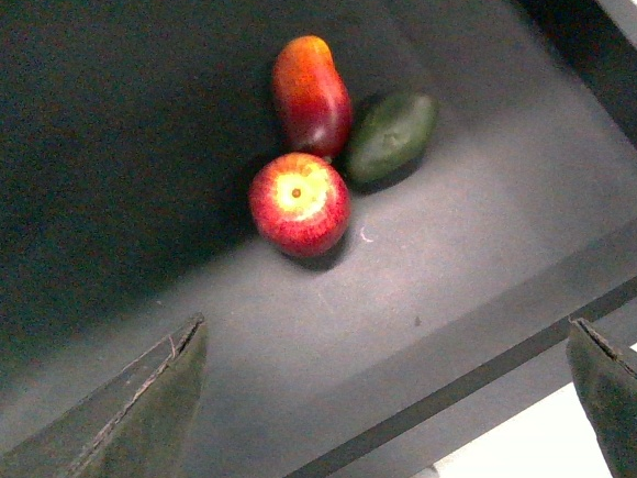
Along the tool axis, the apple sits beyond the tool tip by 19.8 cm.
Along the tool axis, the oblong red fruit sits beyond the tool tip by 27.8 cm.
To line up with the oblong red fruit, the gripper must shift left.
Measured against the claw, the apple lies left.
